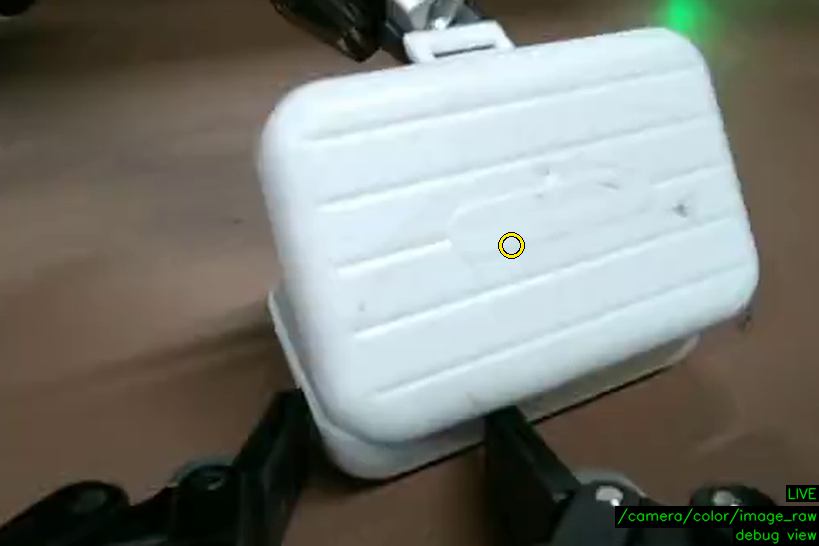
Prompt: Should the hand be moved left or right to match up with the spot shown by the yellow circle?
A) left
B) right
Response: B

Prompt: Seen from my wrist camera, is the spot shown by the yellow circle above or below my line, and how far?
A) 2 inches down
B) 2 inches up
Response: B

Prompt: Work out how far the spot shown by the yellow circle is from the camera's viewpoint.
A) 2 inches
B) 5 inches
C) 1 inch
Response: B

